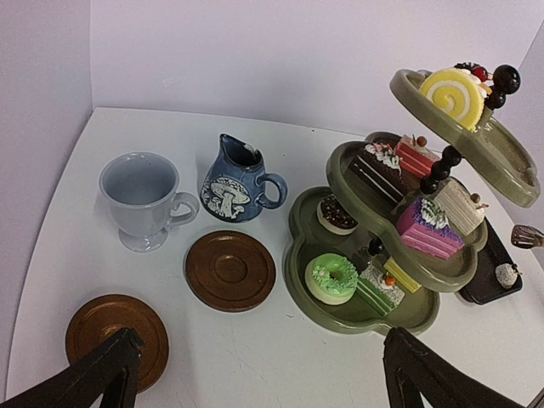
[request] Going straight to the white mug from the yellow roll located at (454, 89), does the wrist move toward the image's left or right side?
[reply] left
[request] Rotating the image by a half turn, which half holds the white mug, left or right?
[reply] right
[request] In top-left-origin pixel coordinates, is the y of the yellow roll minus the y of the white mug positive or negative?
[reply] negative
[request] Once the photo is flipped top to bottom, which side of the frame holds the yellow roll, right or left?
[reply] right
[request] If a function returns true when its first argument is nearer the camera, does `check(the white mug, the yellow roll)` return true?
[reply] no
